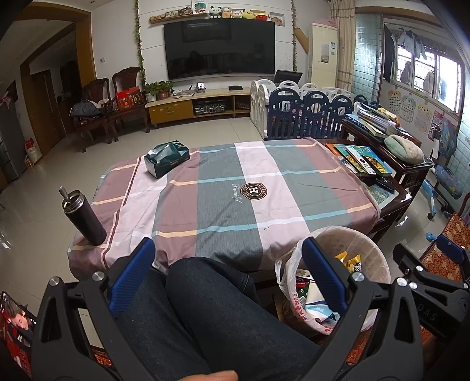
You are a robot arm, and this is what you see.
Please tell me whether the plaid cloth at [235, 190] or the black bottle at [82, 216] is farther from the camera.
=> The plaid cloth
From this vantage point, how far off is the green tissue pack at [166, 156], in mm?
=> 626 mm
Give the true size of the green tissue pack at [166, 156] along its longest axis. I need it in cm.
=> 17.4 cm
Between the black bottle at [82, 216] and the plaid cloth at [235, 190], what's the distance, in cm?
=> 44.8 cm
